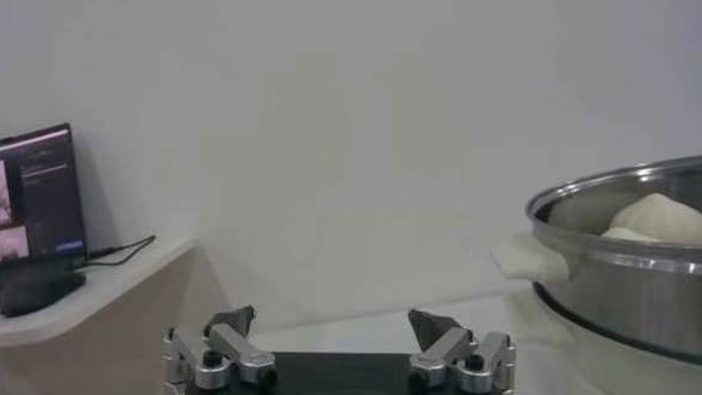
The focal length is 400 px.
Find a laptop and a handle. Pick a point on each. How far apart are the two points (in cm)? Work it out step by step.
Laptop: at (5, 205), depth ≈ 72.9 cm
Handle: at (526, 260), depth ≈ 32.3 cm
Difference in the image plane ≈ 75.1 cm
Depth difference = 72.9 − 32.3 = 40.6 cm
Total distance = √(difference in the image plane² + depth difference²) = √(75.1² + 40.6²) = 85.4 cm
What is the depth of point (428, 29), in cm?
62.3
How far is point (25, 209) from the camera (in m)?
0.72
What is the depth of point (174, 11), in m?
0.67
